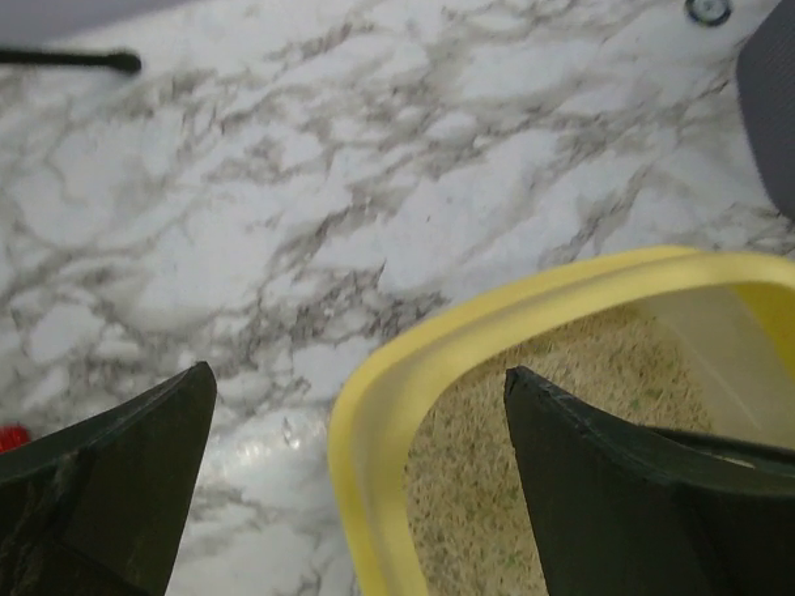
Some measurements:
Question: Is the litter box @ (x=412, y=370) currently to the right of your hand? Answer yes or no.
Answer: Yes.

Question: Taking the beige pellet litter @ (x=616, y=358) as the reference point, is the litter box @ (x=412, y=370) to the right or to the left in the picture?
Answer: left

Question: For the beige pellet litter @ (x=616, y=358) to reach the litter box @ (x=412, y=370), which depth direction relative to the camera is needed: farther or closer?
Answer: closer

